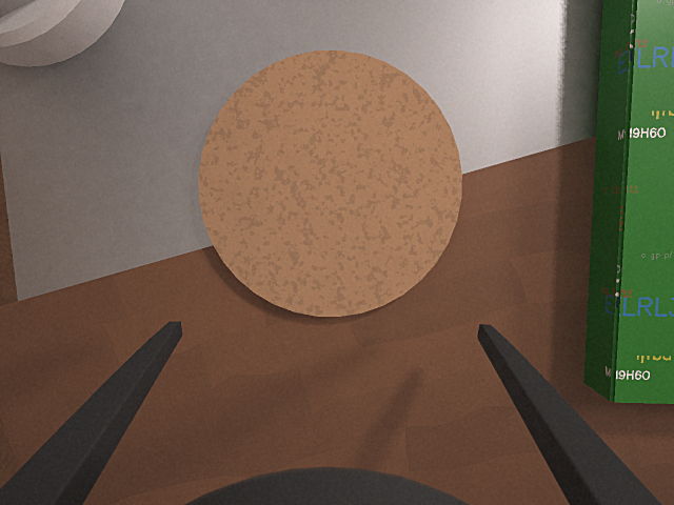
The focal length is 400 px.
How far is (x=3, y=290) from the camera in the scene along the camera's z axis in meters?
0.390

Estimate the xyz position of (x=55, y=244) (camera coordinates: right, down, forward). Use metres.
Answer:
(-0.119, -0.003, 0.166)

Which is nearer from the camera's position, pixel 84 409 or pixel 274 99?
pixel 84 409

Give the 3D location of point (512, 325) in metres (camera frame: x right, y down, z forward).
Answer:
(0.071, 0.029, 0.159)

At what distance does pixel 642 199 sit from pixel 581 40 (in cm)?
6.5

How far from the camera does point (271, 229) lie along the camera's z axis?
0.514 ft

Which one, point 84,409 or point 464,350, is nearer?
point 84,409

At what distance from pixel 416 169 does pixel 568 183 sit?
0.060 meters

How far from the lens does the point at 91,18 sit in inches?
5.88

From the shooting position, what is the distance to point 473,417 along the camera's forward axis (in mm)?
163

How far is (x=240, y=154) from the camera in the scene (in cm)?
15.5

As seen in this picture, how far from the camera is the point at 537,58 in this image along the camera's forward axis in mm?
151

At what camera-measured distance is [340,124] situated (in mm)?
152

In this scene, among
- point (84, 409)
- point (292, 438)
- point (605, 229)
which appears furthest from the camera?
point (292, 438)

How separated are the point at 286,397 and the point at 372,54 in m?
0.143

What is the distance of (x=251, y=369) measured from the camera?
166mm

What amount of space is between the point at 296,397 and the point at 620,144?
155 mm
